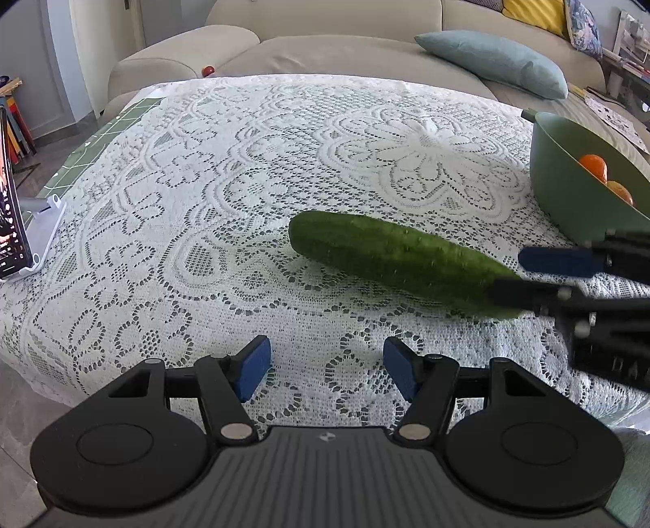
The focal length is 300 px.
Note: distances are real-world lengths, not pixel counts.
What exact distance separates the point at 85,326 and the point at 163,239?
9.5 cm

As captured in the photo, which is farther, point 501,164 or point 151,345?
point 501,164

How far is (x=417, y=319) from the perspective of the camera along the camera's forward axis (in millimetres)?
179

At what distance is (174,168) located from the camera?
28.3cm

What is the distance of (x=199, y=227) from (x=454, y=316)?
19.9cm

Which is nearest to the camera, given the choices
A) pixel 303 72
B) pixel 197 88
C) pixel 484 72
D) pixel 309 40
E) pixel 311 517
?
pixel 311 517

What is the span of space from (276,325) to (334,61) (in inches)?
25.44

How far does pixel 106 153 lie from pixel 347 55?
0.580m

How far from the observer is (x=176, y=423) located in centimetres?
5.7

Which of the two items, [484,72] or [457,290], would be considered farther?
[484,72]

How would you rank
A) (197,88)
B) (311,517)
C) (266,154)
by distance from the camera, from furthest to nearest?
(197,88), (266,154), (311,517)

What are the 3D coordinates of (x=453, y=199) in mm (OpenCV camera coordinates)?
(116, -65, 254)

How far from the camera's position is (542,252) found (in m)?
0.153

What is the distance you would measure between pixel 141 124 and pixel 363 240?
0.435m

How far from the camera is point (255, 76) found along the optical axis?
50.2 centimetres

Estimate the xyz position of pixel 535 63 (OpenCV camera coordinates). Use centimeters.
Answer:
(55.2, -55.0, 50.9)

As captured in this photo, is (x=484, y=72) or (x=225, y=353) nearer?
(x=225, y=353)

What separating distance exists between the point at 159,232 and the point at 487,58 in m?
0.851

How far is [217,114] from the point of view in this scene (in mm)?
374

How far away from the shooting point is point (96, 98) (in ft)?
4.916

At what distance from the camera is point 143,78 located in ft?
1.846

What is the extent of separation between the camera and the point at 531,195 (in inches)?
10.71

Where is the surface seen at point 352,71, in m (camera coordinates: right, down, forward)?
(0.053, -0.417, 0.532)
